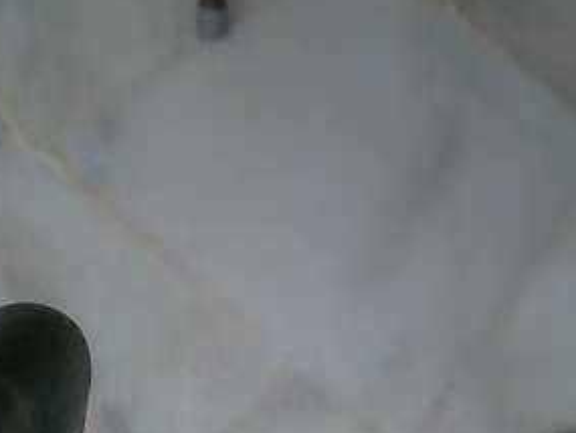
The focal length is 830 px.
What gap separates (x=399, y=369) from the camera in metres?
0.618

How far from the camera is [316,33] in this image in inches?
26.25

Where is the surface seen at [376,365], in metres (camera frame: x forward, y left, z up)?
(0.620, -0.068, -0.113)

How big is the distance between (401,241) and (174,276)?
0.585 feet

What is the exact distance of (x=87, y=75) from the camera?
2.243 ft

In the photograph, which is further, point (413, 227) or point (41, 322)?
point (413, 227)

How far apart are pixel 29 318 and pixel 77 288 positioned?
1.893ft

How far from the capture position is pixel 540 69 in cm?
64.4

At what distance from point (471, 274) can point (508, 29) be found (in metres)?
0.192

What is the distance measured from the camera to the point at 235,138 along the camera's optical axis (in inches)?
25.98

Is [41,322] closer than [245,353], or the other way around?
[41,322]

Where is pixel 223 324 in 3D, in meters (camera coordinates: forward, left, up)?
(0.635, 0.050, -0.084)

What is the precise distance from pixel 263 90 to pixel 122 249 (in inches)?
6.63

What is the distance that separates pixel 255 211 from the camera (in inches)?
25.54

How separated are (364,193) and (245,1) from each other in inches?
7.16

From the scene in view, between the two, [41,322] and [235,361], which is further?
[235,361]

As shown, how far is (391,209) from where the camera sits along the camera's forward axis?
63.9 centimetres

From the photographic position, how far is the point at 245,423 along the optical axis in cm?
62.0

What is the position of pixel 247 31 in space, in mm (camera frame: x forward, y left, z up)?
(673, 32, 145)

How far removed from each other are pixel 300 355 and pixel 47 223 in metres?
0.230

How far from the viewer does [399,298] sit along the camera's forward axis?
0.627 m
